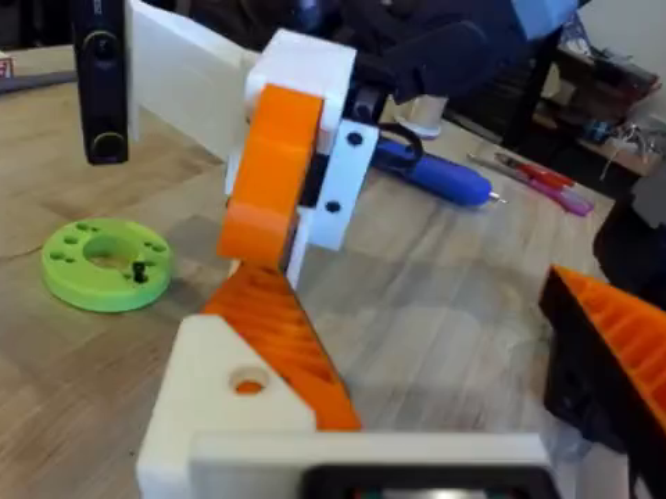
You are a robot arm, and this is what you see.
What depth does the camera see pixel (419, 104) at?
0.799 metres

In this picture, how far from the camera is pixel (61, 424)?
0.272 metres

Quick one: pixel (3, 106) or pixel (389, 413), which is farther out from the camera?
Pixel (3, 106)

closer to camera: pixel (373, 236) or pixel (236, 374)?
Pixel (236, 374)

Work out how far pixel (373, 236) is from pixel (61, 424).
0.346 metres

distance camera pixel (591, 90)
1.860 metres

How far is pixel (3, 106) to pixel (236, 374)?
0.539 metres

What is the distance between pixel (591, 90) and pixel (389, 413), measured point to point?
1.879 metres

